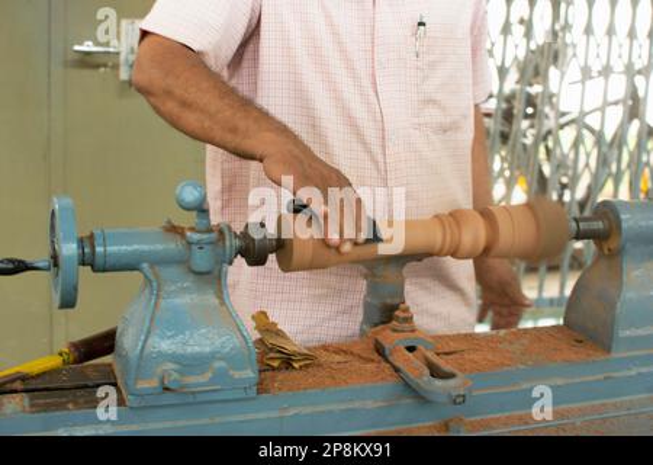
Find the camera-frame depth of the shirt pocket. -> 5.7 feet
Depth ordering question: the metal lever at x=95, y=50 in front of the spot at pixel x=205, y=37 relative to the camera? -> No
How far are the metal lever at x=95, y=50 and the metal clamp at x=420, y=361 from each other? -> 4.7 feet
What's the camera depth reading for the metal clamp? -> 4.5 feet
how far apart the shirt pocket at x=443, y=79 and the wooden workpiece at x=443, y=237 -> 1.3 feet
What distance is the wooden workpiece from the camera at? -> 4.7 feet
